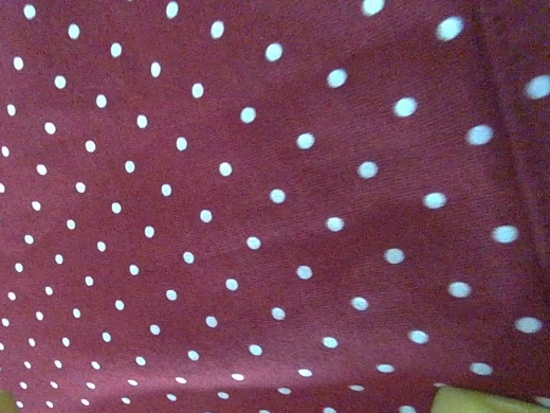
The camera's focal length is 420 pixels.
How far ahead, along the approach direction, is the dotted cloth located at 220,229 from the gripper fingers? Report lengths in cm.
I'd say 2.9 centimeters.
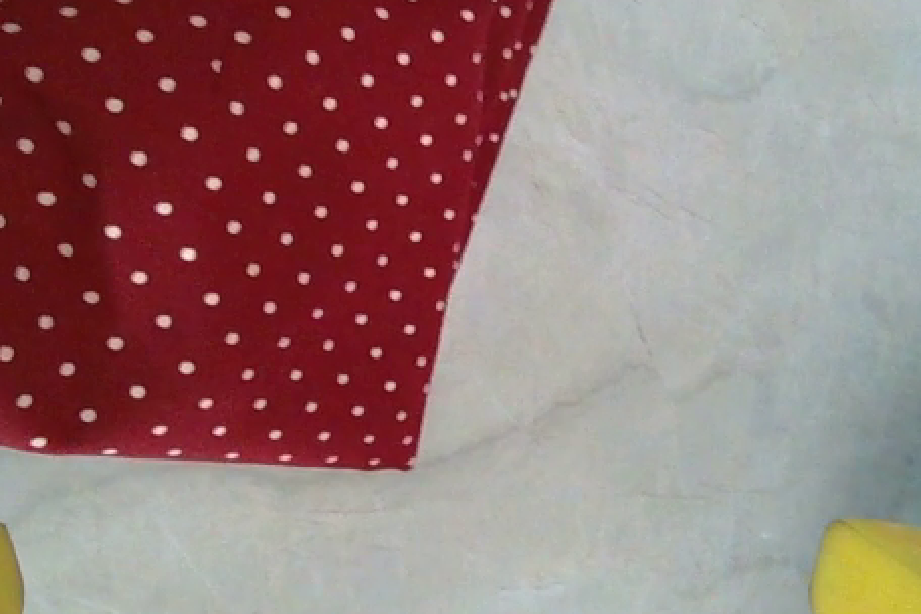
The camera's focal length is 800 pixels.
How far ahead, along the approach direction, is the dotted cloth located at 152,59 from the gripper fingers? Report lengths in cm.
I'd say 10.8 centimeters.
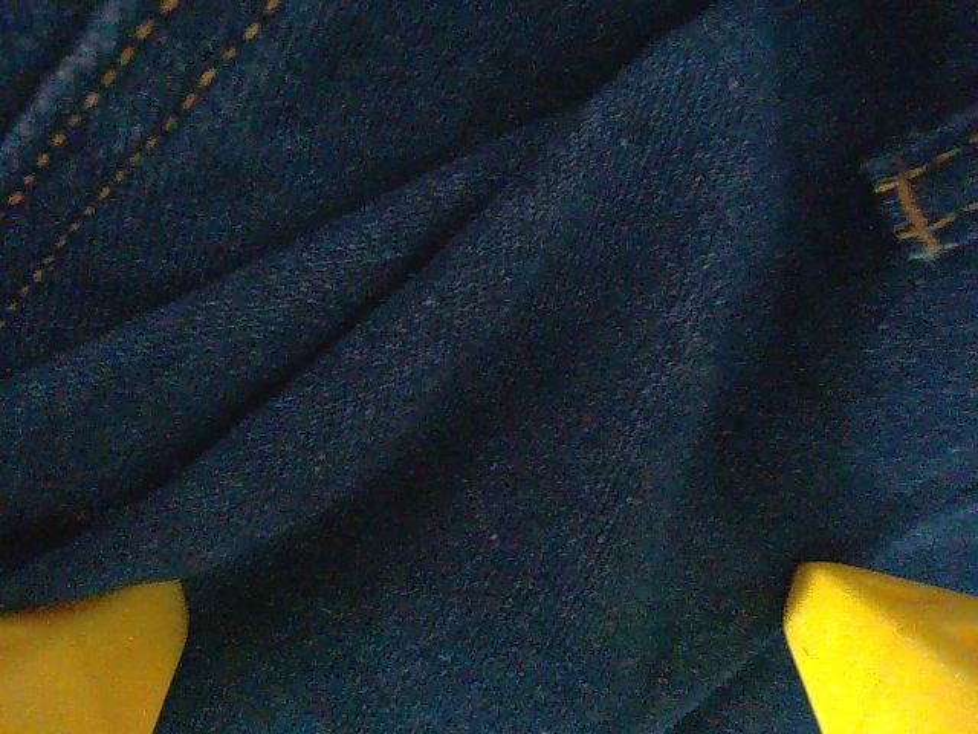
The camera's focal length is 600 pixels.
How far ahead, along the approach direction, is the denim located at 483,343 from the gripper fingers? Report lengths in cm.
I'd say 0.5 centimeters.
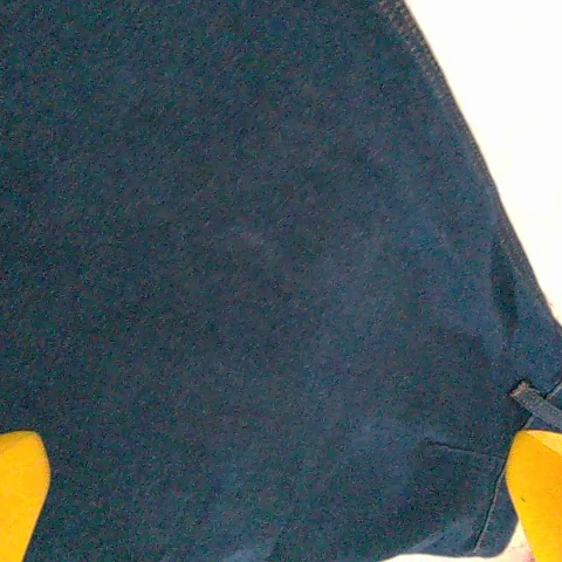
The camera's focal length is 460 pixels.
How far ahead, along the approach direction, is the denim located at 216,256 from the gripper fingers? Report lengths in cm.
I'd say 9.1 centimeters.
